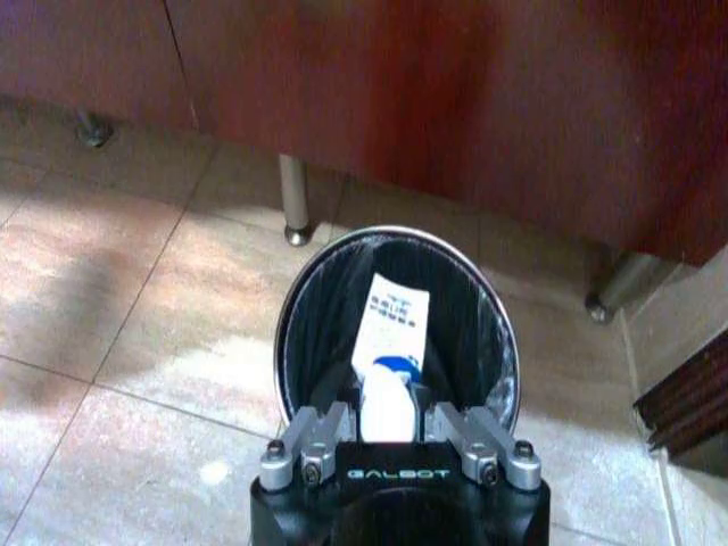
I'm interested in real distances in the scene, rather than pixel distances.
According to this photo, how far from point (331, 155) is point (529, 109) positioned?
0.881ft

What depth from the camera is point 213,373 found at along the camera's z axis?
614mm

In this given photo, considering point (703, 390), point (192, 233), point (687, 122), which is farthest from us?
point (192, 233)

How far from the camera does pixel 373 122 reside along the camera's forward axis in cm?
49.9

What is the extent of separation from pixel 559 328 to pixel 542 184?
0.286 metres

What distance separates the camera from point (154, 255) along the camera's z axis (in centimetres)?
71.3

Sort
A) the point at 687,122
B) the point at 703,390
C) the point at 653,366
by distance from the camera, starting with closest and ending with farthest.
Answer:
the point at 687,122, the point at 703,390, the point at 653,366

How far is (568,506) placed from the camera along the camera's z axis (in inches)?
21.85

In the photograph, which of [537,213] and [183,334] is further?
[183,334]

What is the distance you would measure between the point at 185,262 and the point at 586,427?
0.749 metres

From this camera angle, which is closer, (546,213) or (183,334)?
(546,213)

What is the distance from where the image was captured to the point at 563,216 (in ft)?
1.735

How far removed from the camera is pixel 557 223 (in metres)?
0.536

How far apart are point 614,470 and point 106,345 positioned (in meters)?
0.847

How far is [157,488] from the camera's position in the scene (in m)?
0.531

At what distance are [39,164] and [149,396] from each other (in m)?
0.526

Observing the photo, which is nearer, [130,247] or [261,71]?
[261,71]

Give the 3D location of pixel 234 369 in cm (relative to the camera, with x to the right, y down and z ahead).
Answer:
(-21.9, 11.2, 62.1)

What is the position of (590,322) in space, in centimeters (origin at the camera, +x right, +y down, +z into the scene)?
(43.4, 6.1, 71.0)

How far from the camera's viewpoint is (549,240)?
2.616 ft

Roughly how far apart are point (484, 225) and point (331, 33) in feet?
1.594

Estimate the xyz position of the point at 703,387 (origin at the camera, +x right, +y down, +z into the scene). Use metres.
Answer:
(0.469, 0.112, 0.510)

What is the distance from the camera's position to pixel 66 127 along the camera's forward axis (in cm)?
85.3
